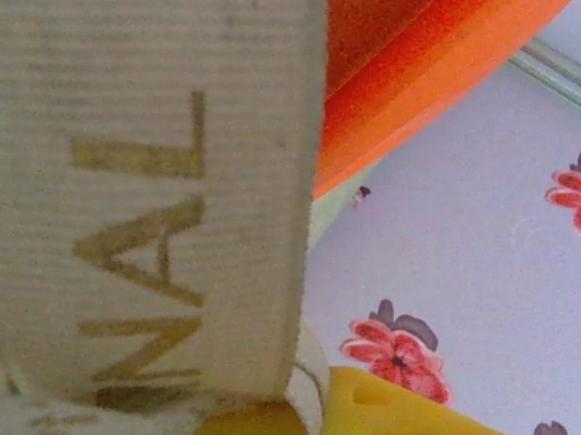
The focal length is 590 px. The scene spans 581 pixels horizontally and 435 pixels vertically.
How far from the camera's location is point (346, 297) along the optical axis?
60.7 centimetres

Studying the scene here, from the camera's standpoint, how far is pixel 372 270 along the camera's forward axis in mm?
612

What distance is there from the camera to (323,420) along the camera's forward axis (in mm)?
76

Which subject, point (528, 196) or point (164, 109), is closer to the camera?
point (164, 109)

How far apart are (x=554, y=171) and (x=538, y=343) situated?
0.185 metres

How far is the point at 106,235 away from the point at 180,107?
0.013m

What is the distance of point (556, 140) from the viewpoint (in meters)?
0.630

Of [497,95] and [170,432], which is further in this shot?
[497,95]

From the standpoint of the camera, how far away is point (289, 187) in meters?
0.051

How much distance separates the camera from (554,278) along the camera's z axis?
59.6 centimetres

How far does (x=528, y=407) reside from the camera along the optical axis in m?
0.569

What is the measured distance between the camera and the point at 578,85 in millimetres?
627

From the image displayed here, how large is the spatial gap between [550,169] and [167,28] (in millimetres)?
650

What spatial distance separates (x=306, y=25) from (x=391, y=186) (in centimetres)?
59.8

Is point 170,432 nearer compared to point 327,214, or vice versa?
point 170,432

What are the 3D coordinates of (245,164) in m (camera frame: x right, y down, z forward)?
(-0.004, -0.005, 0.050)

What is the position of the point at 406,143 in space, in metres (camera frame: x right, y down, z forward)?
(0.130, -0.083, 0.644)

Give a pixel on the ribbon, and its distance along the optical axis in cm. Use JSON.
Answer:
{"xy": [135, 122], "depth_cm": 4.7}
